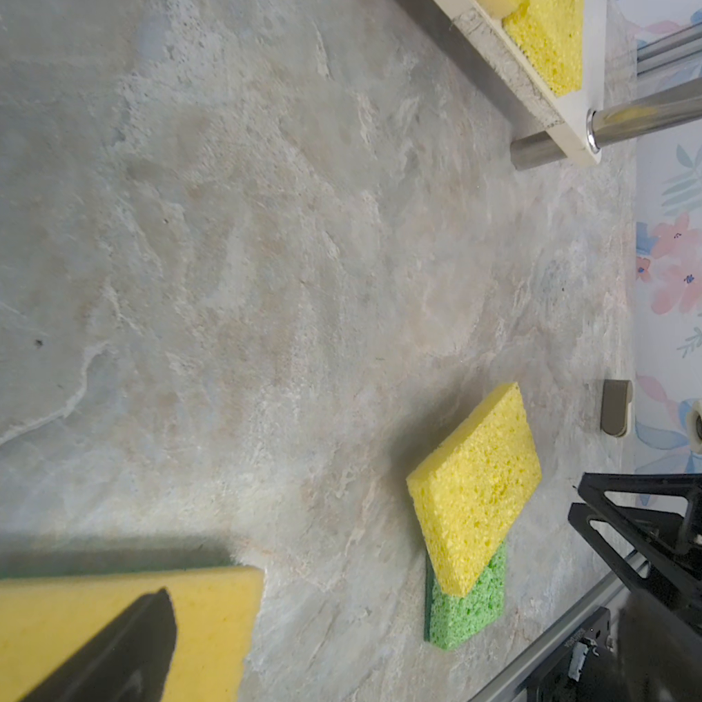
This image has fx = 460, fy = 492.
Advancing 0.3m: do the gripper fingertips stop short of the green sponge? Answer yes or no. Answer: no
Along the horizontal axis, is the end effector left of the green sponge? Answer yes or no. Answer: yes
